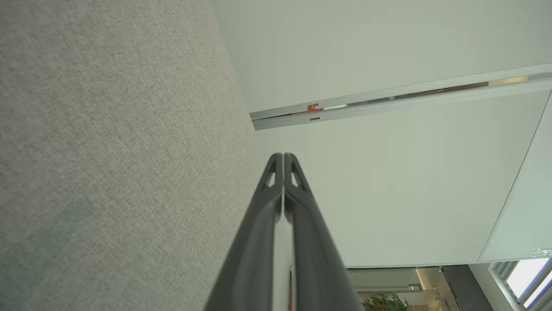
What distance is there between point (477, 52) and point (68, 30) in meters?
0.852

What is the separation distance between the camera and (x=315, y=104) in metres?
0.717

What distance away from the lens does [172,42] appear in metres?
0.219

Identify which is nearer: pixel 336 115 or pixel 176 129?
pixel 176 129

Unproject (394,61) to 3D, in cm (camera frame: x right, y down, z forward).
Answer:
(35.3, -25.6, 61.2)

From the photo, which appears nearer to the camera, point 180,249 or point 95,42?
point 95,42

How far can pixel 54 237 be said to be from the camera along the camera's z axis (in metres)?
0.110

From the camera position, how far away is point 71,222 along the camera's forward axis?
118 mm

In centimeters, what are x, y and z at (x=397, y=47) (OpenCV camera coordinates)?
(35.2, -28.7, 59.3)

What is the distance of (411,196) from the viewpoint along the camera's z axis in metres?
0.862

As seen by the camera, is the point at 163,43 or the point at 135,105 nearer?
the point at 135,105

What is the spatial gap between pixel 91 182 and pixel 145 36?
134 millimetres

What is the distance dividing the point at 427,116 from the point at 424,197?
372mm

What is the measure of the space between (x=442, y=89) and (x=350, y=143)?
32.1 centimetres

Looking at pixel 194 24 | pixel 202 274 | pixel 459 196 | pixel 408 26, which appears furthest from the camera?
pixel 459 196

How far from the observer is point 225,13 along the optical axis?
60.5 cm

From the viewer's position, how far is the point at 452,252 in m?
1.007

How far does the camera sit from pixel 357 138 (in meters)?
0.762

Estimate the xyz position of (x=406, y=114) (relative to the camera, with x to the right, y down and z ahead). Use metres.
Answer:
(0.436, -0.112, 0.690)

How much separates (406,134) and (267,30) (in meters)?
0.578

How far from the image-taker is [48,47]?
0.375 feet

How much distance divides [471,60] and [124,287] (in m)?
0.876

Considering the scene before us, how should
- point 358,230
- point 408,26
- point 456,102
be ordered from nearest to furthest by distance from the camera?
point 408,26
point 456,102
point 358,230
